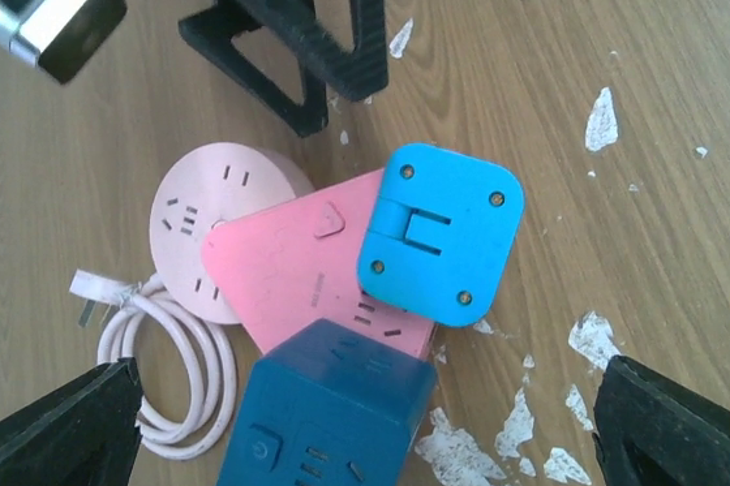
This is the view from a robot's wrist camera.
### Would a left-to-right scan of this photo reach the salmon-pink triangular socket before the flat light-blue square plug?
Yes

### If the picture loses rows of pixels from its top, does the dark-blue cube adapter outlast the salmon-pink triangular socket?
Yes

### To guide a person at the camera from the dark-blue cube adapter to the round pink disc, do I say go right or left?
Left

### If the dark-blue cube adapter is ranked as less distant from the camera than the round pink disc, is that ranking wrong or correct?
Correct

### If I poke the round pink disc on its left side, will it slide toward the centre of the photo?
Yes

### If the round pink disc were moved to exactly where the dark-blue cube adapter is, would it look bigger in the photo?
Yes

